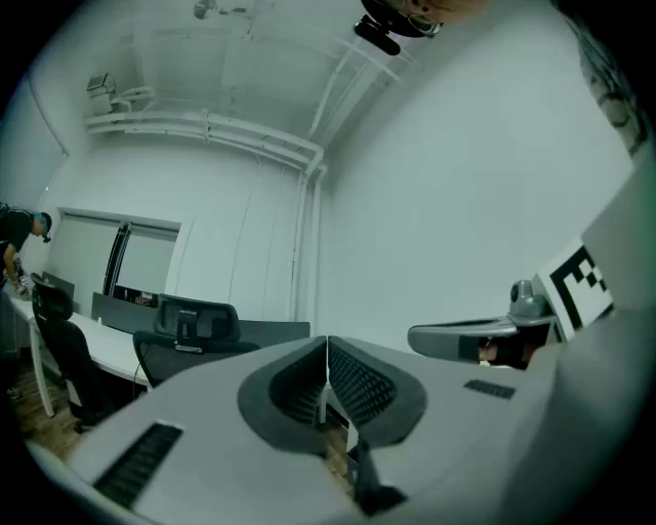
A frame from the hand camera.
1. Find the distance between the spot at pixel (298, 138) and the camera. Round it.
1.38m.
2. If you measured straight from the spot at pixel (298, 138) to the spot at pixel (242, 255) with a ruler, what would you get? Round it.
That's roughly 1.34m.
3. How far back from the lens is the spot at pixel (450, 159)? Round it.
It's 0.67m away.
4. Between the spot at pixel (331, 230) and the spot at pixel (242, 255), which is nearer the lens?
The spot at pixel (242, 255) sits closer.
